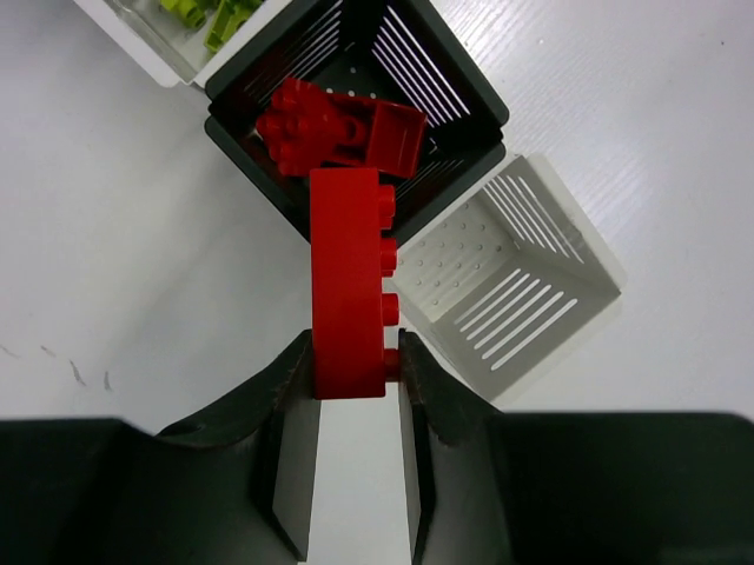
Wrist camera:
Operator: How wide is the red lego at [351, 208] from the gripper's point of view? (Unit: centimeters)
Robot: 1.9 cm
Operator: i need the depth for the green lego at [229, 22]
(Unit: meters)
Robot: 0.227 m
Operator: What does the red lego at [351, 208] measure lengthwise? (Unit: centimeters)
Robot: 6.4 cm
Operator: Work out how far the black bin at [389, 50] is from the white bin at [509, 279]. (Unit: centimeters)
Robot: 14.2 cm
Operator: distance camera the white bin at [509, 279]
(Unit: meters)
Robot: 0.272 m
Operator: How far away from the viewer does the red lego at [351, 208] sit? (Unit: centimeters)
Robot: 13.0 cm
